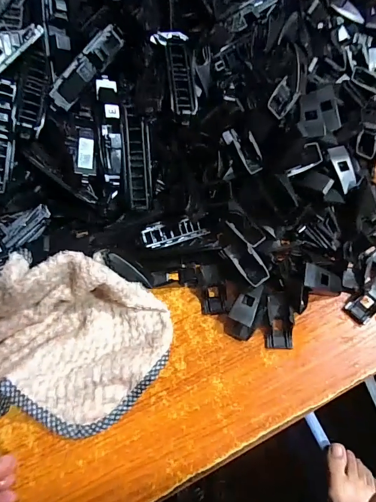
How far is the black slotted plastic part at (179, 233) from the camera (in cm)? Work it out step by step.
Edge pixels: (142, 242), (203, 225)
Physical span ≈ 5.0 cm
Apparent span = √((203 - 142)² + (242 - 225)²) = 63 px
Focal length ≈ 350 px
Depth = focal length × physical span / apparent span = 350 × 5.0 / 63 = 27.8 cm
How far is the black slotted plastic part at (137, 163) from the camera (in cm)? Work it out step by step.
Edge pixels: (131, 106), (137, 210)
Physical span ≈ 7.8 cm
Apparent span = √((137 - 131)² + (210 - 106)²) = 104 px
Depth = focal length × physical span / apparent span = 350 × 7.8 / 104 = 26.2 cm
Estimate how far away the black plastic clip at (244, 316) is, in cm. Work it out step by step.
Edge pixels: (262, 284), (235, 339)
Physical span ≈ 4.4 cm
Apparent span = √((262 - 235)² + (339 - 284)²) = 61 px
Depth = focal length × physical span / apparent span = 350 × 4.4 / 61 = 25.2 cm
